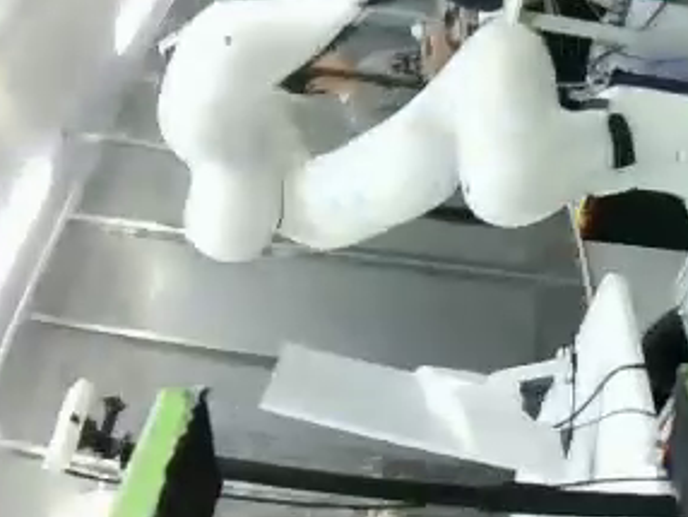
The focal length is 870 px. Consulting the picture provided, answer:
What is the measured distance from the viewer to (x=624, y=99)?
34.01 inches

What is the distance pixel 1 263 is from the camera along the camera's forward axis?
11.022ft

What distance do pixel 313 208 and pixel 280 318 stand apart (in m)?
2.684

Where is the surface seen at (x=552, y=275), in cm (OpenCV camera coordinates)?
(96.6, 8.8, 396.9)

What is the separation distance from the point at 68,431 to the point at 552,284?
11.464 ft

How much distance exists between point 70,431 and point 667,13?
83.68 inches

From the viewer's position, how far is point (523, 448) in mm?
1140

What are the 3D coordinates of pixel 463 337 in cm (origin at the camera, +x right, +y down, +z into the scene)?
(49.9, 34.1, 364.7)

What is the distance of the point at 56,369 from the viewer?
318.6 centimetres

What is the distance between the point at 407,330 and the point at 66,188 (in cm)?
162.5

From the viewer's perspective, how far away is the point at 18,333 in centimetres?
324.7

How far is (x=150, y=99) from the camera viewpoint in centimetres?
414.3

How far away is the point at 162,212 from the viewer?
3.760 m

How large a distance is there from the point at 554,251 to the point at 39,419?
2435 millimetres

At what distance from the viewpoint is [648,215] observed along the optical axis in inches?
85.52

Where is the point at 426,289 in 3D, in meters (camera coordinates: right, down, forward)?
(0.360, 0.139, 3.778)

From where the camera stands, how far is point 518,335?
12.183 ft
